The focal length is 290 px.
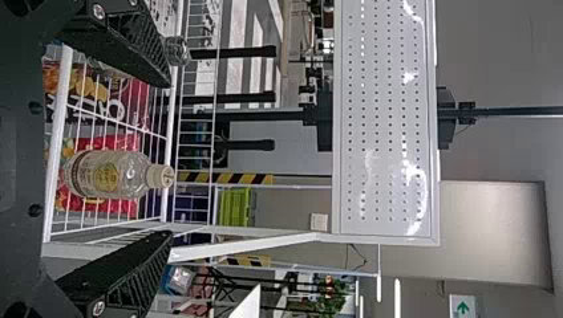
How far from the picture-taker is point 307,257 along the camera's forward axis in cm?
211.1

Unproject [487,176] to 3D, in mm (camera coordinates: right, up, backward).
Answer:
(1756, -167, -2484)

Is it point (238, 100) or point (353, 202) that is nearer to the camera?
point (353, 202)

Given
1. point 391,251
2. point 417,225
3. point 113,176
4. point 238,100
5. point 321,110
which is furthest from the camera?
point 391,251

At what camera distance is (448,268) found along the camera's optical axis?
76.90 inches

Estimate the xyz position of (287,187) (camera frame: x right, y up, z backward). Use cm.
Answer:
(1.1, -20.0, -194.4)

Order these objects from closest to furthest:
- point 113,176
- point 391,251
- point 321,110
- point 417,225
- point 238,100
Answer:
point 113,176, point 417,225, point 321,110, point 238,100, point 391,251

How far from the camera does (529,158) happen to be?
2.090 metres

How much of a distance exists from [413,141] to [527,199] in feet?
6.554

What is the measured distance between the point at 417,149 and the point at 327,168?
5.467ft

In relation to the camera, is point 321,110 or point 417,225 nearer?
point 417,225

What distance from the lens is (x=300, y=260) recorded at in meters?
2.118

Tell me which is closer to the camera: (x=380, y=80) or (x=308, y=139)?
(x=380, y=80)

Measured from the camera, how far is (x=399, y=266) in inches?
79.87

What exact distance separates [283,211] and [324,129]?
2.926ft

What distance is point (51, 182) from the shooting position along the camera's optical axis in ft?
1.083

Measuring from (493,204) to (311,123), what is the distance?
145.9cm

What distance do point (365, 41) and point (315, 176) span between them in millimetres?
1701

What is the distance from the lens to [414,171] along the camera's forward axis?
52.9 cm

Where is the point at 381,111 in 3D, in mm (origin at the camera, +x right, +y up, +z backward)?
(183, 88, -549)

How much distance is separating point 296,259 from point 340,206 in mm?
1717

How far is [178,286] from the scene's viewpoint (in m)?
2.127

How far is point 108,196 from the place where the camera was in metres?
0.366
